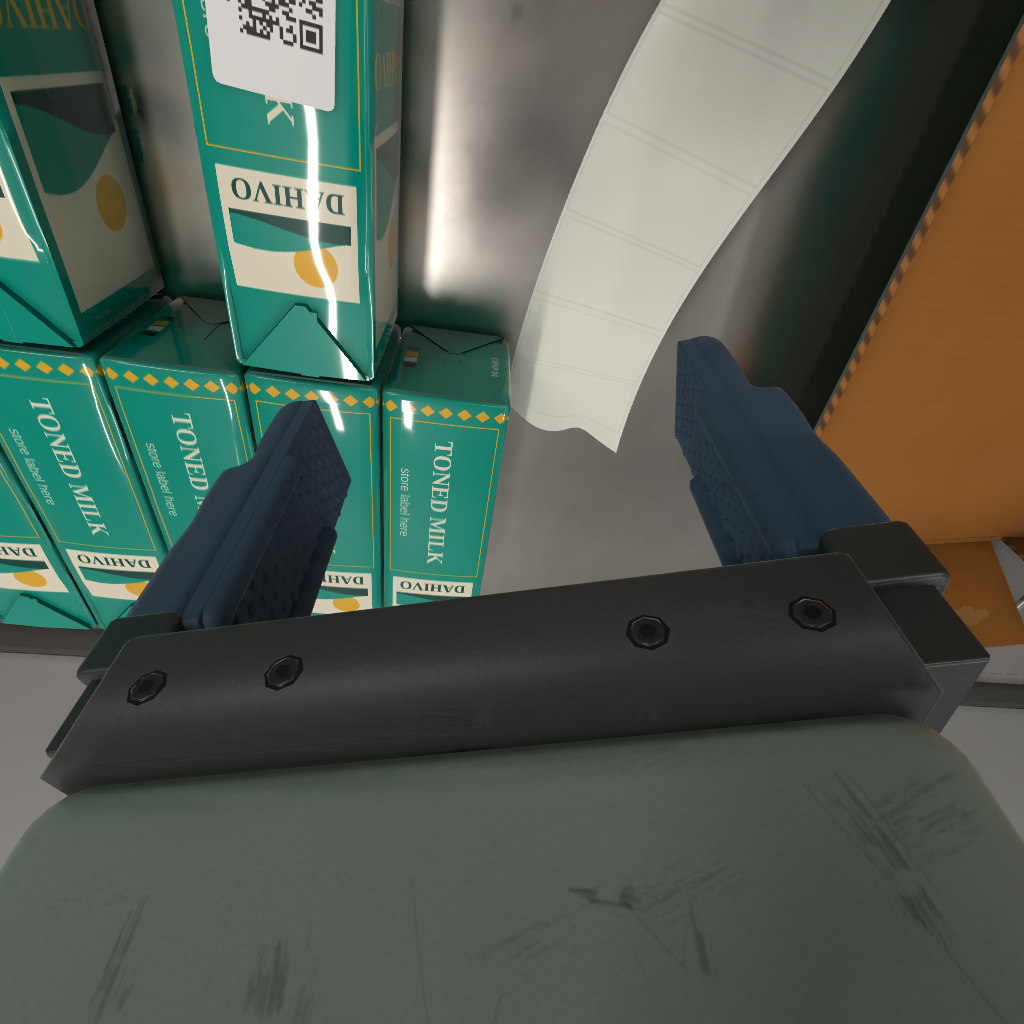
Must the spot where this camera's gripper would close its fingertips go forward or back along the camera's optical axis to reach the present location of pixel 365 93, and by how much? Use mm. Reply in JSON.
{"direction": "forward", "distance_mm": 30}

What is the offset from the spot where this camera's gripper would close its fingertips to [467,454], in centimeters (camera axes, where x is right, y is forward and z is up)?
(-1.9, 12.2, 0.2)

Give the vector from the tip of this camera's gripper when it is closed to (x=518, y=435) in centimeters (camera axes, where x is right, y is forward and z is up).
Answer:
(0.8, 20.9, 2.4)

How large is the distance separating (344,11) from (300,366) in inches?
4.83

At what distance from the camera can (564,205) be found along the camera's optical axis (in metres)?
0.273

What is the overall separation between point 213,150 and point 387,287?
0.083 metres

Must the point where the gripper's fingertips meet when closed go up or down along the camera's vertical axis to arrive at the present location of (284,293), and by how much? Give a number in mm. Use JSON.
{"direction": "up", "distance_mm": 62}

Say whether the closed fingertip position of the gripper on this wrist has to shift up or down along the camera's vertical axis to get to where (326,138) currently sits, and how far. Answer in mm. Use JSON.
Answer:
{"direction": "up", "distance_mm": 102}

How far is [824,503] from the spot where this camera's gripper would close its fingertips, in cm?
8.8

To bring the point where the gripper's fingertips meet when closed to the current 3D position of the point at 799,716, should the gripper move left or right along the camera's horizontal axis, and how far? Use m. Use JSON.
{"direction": "right", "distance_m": 0.031}

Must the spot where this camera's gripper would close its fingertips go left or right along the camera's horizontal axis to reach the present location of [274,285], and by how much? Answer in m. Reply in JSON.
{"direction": "left", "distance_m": 0.092}

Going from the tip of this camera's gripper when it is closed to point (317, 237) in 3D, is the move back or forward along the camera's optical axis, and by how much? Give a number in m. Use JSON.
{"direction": "forward", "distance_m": 0.056}

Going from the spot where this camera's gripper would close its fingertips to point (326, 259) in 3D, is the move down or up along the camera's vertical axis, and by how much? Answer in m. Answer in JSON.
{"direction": "up", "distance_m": 0.072}

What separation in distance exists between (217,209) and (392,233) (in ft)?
0.255

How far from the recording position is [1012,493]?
1.280 feet

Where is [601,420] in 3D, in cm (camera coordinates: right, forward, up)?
(5.8, 35.3, 5.9)

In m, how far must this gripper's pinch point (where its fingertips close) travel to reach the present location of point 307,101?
0.129

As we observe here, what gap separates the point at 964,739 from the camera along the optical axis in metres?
1.907

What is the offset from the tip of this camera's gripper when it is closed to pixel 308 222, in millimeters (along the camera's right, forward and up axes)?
(-73, 53, 81)

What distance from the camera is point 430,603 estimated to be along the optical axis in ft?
0.231
